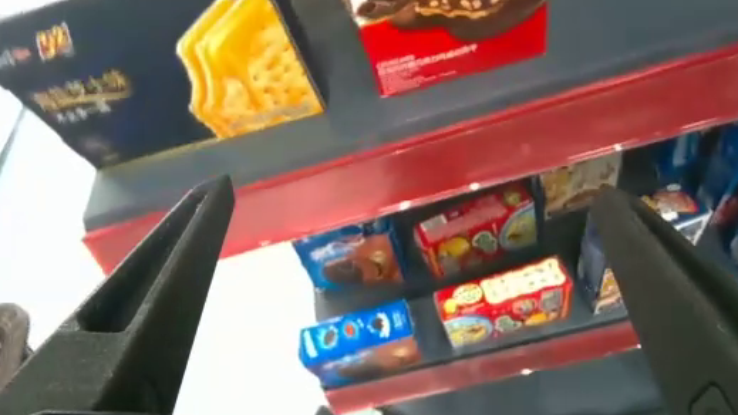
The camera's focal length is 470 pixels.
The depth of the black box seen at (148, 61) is 24 centimeters.
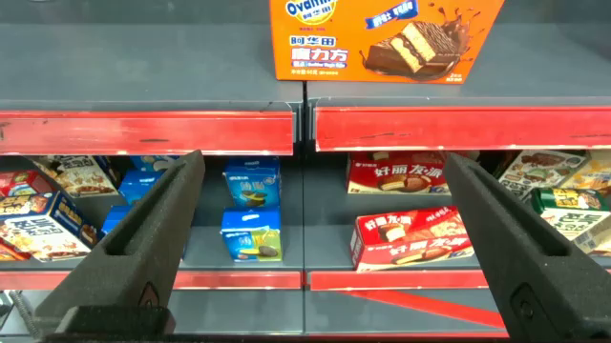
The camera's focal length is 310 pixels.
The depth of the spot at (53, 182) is 65 centimeters.
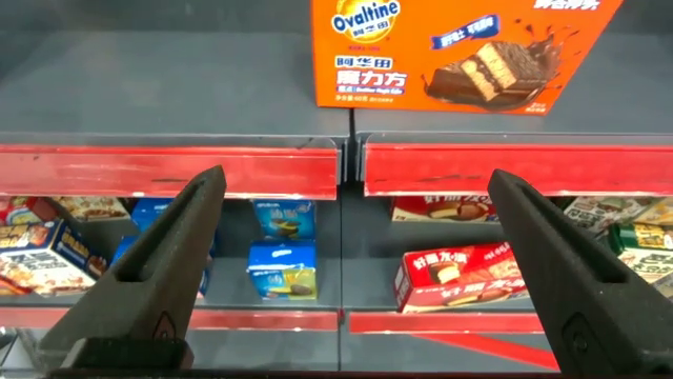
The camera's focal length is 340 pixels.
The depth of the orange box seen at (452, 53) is 24 centimeters.
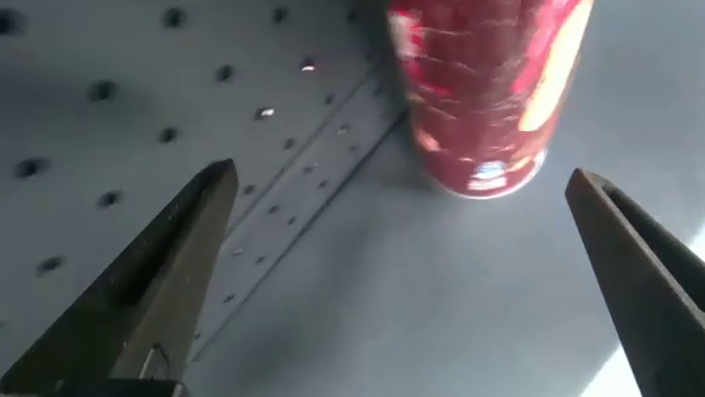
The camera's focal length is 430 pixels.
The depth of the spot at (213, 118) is 13 centimeters.
